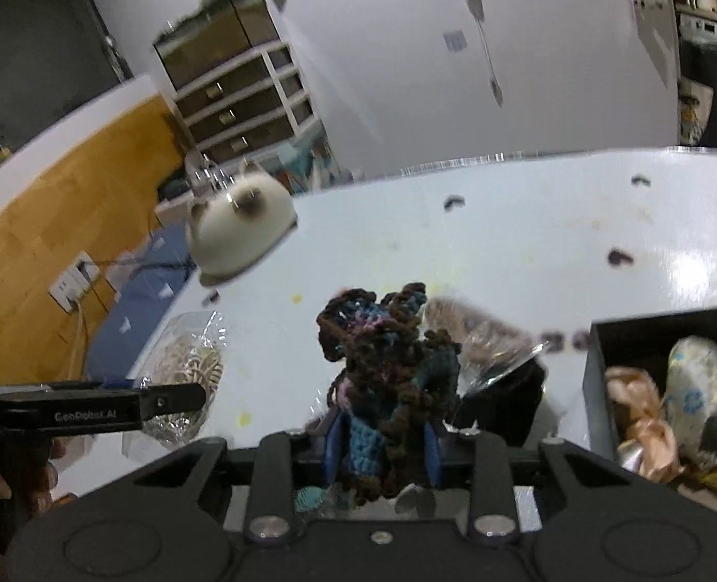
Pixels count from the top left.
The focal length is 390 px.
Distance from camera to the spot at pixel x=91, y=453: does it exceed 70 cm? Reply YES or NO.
NO
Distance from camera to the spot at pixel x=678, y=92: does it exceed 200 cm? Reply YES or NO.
NO
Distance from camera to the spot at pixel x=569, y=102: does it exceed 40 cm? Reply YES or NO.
YES
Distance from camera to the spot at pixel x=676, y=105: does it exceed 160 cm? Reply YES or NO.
NO
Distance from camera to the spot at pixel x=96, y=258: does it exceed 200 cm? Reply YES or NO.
NO
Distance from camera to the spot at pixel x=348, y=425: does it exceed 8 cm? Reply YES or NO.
YES
